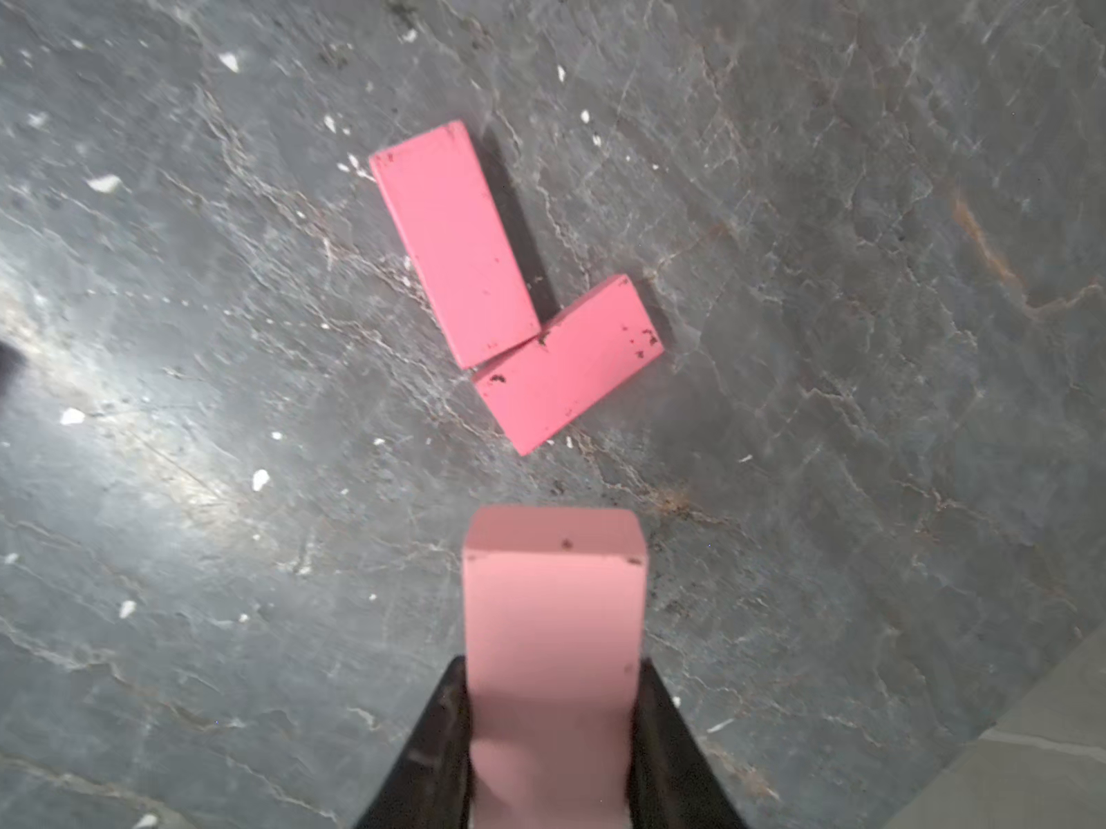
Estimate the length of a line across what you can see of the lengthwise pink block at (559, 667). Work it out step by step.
Real span ≈ 2.9 cm
Endpoints: (466, 667), (638, 667)
Span in pixels = 638 − 466 = 172 px
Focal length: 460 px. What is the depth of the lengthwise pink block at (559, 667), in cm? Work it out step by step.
Depth = focal length × real span / span in pixels = 460 × 2.9 / 172 = 7.8 cm
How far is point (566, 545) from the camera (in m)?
0.073
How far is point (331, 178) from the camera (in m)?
0.136
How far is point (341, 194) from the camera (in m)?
0.137
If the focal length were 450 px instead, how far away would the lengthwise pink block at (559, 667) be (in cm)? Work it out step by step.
Depth = focal length × real span / span in pixels = 450 × 2.9 / 172 = 7.6 cm
